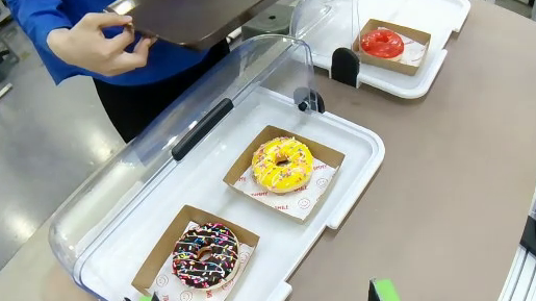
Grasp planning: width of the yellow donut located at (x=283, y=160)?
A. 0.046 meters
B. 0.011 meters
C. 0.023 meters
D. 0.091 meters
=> D. 0.091 meters
